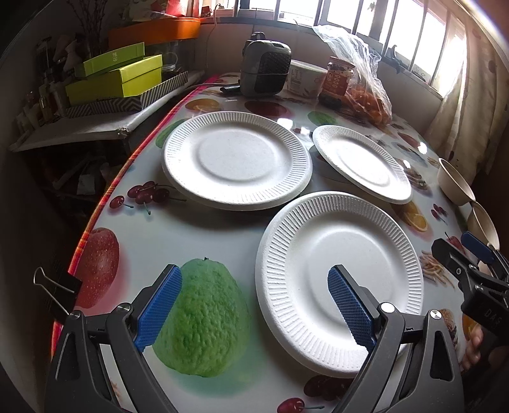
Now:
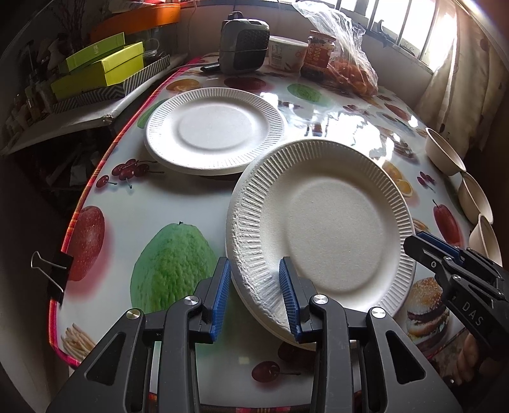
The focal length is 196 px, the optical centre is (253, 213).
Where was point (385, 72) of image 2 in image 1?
[398, 99]
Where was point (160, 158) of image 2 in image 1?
[180, 186]
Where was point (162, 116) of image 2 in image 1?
[181, 138]
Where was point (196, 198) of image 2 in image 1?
[222, 232]
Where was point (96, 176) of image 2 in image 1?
[109, 195]
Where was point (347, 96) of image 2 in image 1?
[363, 125]
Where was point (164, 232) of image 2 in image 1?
[188, 267]
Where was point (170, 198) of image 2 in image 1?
[194, 230]
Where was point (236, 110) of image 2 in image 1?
[257, 137]
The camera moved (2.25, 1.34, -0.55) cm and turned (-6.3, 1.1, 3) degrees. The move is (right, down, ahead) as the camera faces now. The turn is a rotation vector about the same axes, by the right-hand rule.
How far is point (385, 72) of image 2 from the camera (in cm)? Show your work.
In image 1: (398, 99)
Lens distortion: too large to triangulate
Depth by eye ≈ 48.7 cm
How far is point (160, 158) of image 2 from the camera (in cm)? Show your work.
In image 1: (180, 186)
Lens distortion: too large to triangulate
Depth by eye ≈ 17.4 cm
